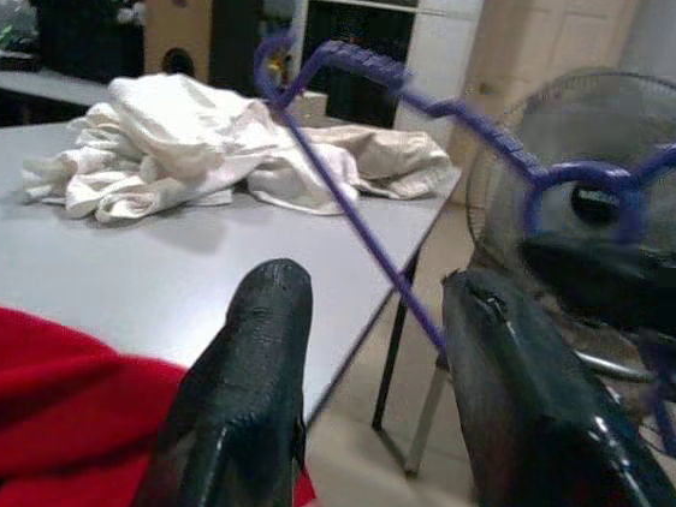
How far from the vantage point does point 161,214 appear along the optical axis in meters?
0.515

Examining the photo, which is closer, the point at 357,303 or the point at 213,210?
the point at 357,303

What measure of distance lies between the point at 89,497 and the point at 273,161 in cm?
47.8

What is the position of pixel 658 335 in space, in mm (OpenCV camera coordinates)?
(109, 28, 166)

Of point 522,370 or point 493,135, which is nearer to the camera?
point 522,370

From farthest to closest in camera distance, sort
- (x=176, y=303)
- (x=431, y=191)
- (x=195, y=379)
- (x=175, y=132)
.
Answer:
(x=431, y=191), (x=175, y=132), (x=176, y=303), (x=195, y=379)

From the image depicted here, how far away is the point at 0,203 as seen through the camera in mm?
474

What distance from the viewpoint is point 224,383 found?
0.202ft

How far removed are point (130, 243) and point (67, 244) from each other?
5.1 cm

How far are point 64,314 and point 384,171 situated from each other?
0.531 metres

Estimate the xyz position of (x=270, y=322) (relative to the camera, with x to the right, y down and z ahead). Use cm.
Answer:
(-1.0, 1.1, 7.5)

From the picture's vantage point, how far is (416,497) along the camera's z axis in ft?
3.476

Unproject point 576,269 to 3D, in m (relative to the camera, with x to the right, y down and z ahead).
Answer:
(0.087, 0.006, 0.177)

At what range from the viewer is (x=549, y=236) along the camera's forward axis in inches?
7.43

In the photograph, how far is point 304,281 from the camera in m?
0.096

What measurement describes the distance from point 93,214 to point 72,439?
1.163 feet

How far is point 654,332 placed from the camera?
0.166 m

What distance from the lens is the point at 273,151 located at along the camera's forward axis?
62.3 cm

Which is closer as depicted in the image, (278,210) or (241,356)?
(241,356)

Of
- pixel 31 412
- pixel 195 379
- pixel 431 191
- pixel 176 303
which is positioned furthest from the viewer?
pixel 431 191

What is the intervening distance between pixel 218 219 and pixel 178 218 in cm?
4.1

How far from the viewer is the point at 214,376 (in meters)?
0.063

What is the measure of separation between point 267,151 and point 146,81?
0.169 metres
